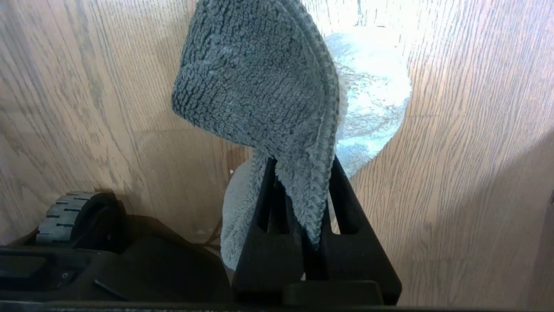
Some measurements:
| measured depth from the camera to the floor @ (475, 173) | 0.514 m |
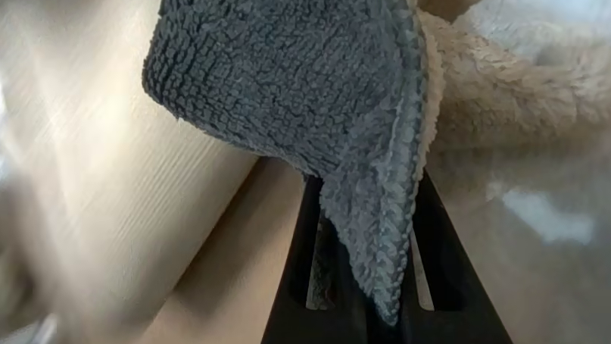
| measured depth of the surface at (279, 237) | 0.334 m |
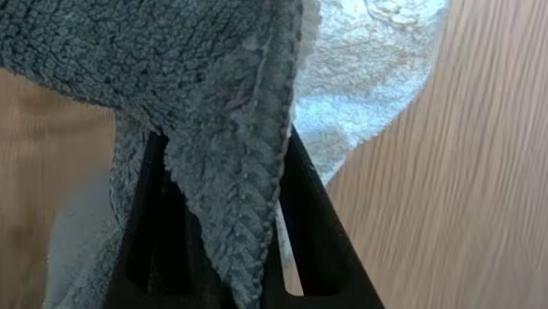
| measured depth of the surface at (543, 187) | 0.545 m |
